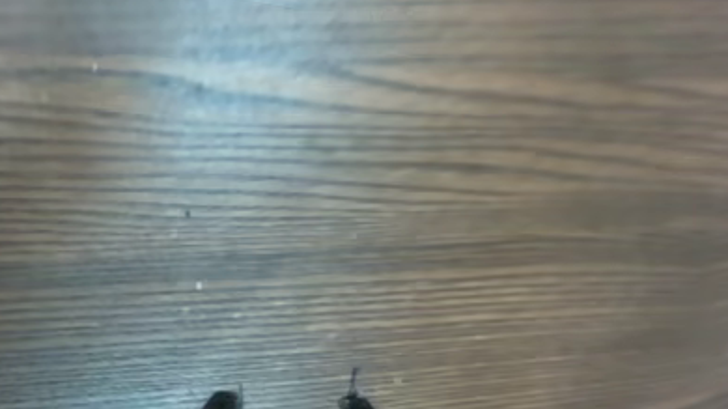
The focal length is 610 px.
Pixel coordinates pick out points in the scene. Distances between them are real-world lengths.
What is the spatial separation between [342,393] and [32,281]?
0.431 feet

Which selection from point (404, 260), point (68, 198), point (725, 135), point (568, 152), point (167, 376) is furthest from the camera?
point (725, 135)

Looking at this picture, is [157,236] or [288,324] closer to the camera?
[157,236]

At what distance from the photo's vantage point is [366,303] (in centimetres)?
25.4

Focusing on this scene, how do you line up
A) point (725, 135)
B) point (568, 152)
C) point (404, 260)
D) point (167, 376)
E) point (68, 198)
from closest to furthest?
1. point (68, 198)
2. point (167, 376)
3. point (404, 260)
4. point (568, 152)
5. point (725, 135)

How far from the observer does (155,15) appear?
0.677 feet

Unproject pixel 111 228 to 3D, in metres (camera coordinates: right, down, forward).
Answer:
(-0.092, 0.009, 0.211)

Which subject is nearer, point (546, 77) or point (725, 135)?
point (546, 77)

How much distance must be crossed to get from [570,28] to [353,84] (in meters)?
0.103

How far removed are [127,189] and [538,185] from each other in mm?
175

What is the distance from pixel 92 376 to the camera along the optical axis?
215 mm

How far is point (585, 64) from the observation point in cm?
27.8

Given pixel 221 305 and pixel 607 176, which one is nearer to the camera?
pixel 221 305

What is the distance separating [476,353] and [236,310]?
0.113 meters

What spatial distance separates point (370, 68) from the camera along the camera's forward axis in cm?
24.0

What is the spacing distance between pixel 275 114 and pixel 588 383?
0.665 ft

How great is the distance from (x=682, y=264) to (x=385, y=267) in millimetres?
161

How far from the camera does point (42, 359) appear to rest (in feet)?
0.680

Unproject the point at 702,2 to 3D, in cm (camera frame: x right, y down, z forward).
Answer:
(15.5, -9.3, 29.8)

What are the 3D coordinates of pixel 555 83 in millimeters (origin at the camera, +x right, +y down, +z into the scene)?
(82, -53, 274)

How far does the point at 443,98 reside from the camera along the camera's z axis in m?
0.254

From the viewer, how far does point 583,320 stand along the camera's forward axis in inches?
11.78

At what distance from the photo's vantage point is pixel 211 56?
21.6cm
